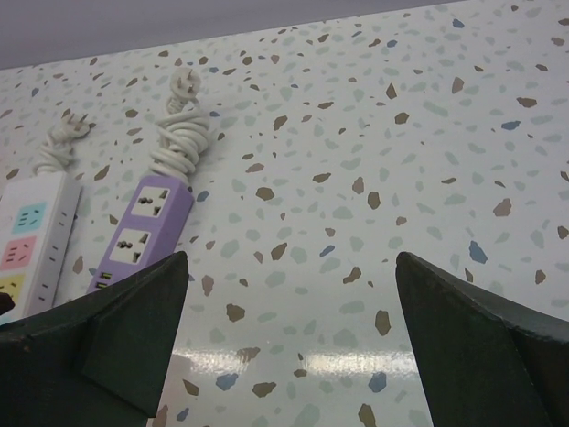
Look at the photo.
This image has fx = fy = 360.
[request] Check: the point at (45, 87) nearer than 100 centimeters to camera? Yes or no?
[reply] Yes.
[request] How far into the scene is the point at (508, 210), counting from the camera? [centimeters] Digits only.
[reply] 31.9
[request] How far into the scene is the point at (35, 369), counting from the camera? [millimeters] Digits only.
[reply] 64
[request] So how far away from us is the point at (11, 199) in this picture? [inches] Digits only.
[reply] 16.2
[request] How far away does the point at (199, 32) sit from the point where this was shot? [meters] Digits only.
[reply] 0.576
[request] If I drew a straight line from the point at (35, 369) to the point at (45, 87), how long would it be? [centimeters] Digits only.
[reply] 65.9
